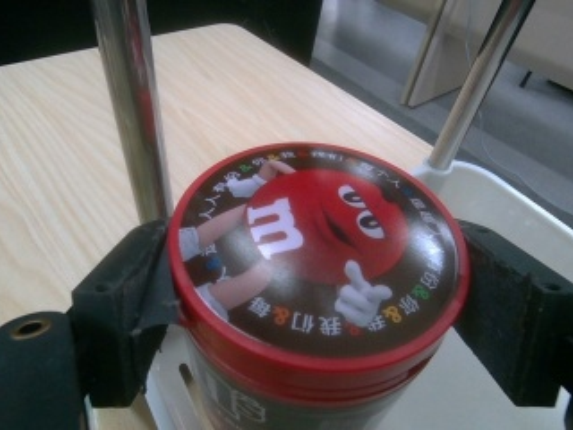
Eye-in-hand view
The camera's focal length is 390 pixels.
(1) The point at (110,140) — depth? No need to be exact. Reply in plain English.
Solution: Estimated at 32 cm.
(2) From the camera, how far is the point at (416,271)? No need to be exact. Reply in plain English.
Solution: Maybe 8 cm.
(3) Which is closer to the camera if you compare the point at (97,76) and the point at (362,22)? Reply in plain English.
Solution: The nearer one is the point at (97,76).
